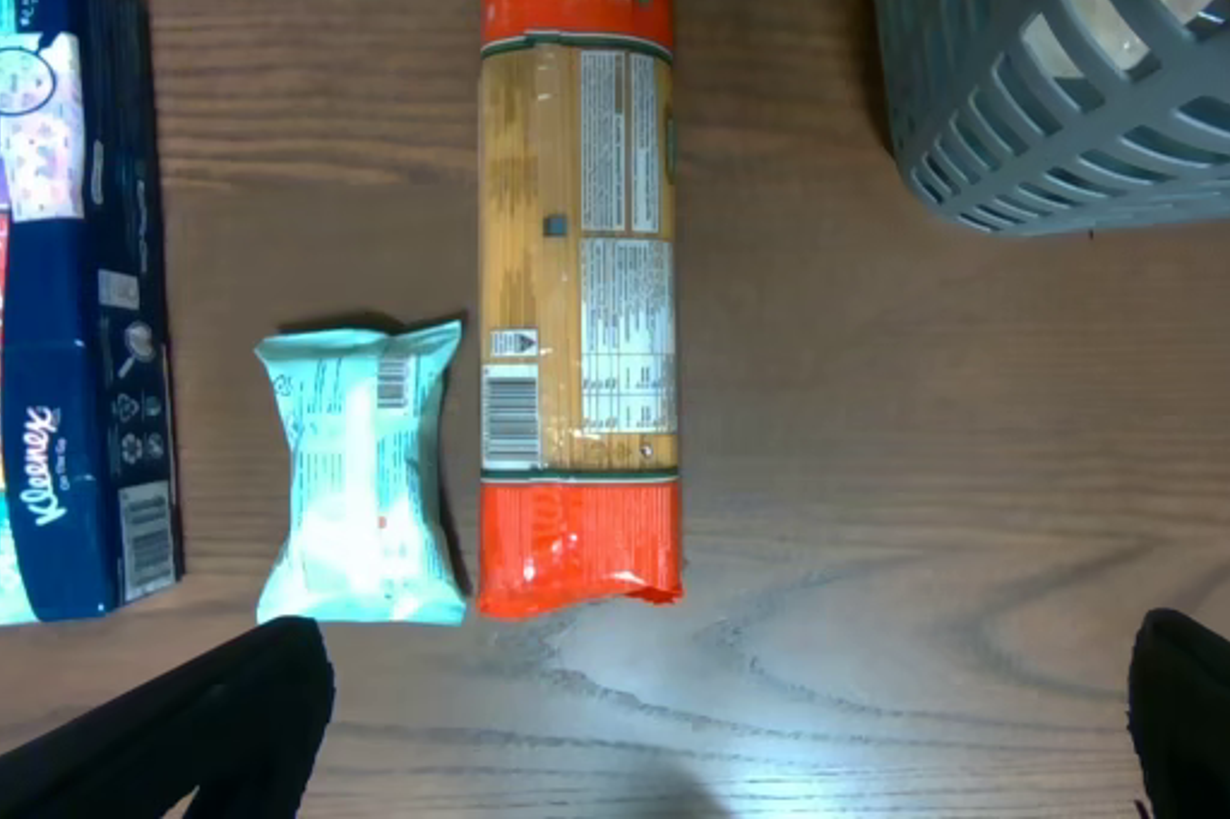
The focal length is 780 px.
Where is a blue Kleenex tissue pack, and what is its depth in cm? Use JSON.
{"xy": [49, 423], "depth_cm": 29.4}
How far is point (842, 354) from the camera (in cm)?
35.7
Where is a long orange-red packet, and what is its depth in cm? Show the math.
Pixel: (577, 123)
Endpoints: (484, 285), (673, 285)
Size in the image = 673 - 484 = 189 px
True size ≈ 8.0 cm
Distance from the camera = focal length × true size / size in the image = 780 × 8.0 / 189 = 33.0 cm
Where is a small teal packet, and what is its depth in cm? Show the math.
Pixel: (359, 378)
Endpoints: (361, 330), (361, 620)
Size in the image = 620 - 330 = 290 px
True size ≈ 12.2 cm
Distance from the camera = focal length × true size / size in the image = 780 × 12.2 / 290 = 32.8 cm
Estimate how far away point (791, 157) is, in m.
0.357
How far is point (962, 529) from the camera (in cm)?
35.7
